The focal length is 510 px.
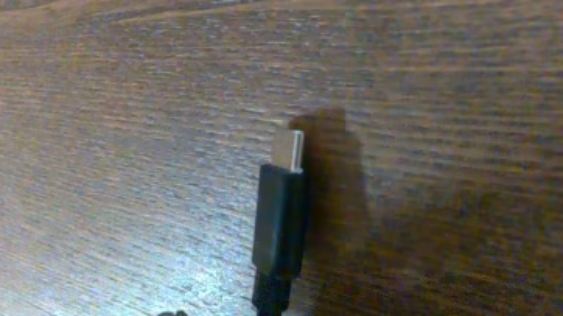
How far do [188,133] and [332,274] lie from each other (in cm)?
4.3

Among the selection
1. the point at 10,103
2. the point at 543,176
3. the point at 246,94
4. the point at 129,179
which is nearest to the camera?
the point at 543,176

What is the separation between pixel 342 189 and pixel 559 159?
33 millimetres

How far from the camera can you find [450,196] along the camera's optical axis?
8.0 centimetres

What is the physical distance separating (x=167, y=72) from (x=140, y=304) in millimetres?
62

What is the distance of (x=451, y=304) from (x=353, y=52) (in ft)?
0.143

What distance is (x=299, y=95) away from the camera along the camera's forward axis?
0.300 feet

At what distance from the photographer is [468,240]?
0.260 ft

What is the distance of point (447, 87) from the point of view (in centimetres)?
7.7

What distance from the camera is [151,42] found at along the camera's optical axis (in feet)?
0.363

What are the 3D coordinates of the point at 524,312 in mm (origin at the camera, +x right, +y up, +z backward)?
(35, -23, -77)

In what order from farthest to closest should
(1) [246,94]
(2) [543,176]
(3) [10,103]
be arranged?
(3) [10,103] > (1) [246,94] > (2) [543,176]

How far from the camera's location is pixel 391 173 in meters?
0.085

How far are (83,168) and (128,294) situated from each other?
36 millimetres

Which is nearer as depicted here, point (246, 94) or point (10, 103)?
point (246, 94)

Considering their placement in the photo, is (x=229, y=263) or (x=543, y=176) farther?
(x=229, y=263)

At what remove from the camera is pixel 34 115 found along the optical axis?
144mm

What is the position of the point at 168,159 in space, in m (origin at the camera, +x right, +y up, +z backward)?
(-0.026, 0.000, -0.115)

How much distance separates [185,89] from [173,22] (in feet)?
0.047

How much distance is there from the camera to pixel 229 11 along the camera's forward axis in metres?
0.097

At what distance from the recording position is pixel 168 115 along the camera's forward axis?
0.112 m

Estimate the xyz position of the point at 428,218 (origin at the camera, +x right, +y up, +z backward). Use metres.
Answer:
(0.023, -0.010, -0.082)

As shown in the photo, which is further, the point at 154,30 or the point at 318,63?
the point at 154,30
